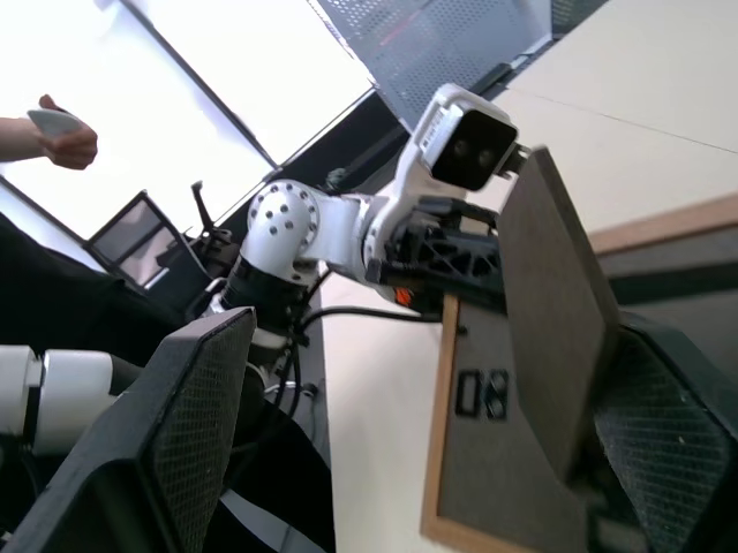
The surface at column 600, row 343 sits 3.1 in from the camera.
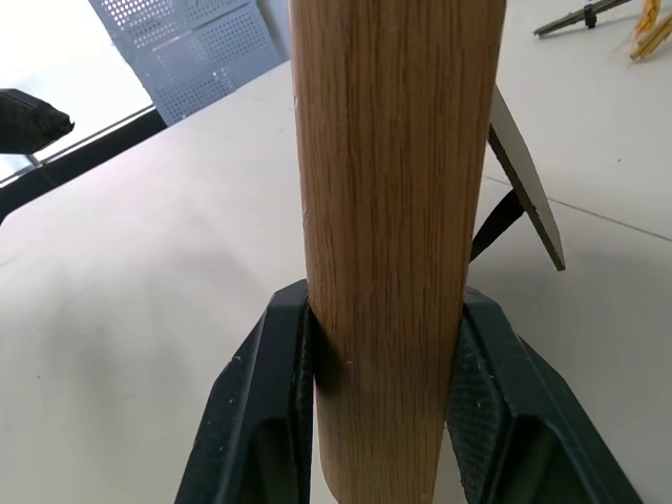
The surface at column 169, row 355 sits 9.0 in from the camera.
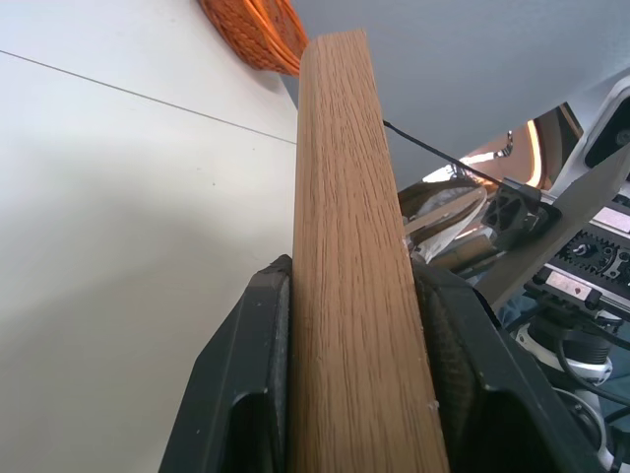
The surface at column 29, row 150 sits 6.2 in from the camera.
